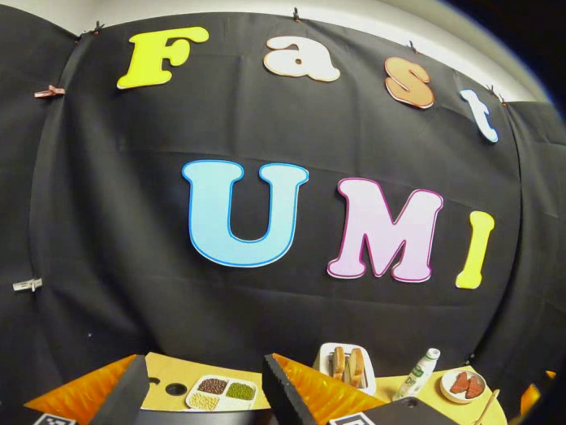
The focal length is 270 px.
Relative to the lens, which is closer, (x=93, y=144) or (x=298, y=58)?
(x=93, y=144)

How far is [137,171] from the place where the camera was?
2.115 ft

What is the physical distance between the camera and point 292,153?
2.289 feet

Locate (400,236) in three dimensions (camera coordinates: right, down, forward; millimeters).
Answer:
(357, 67, 720)

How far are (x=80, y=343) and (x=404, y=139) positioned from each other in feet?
4.42

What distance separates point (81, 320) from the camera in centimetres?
60.1

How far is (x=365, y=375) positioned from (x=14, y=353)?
100.1cm

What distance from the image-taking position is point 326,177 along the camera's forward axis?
2.317ft

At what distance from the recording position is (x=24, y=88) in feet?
1.40

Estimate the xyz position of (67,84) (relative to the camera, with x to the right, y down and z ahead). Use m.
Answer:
(-0.704, -0.590, 0.596)

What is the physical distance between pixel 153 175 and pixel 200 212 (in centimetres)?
18.4

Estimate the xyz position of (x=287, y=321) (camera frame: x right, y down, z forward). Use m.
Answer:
(0.027, 0.350, 0.692)

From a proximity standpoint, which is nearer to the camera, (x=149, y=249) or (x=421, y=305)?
(x=149, y=249)

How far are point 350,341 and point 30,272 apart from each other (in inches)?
41.97

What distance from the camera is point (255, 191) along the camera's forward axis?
2.244 ft

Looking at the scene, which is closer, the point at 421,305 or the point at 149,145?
the point at 149,145

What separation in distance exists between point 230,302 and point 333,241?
34.5cm

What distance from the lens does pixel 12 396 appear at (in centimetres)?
24.8

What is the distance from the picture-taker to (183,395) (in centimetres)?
46.9

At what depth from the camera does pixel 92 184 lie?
0.62m

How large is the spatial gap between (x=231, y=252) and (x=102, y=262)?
0.40 metres
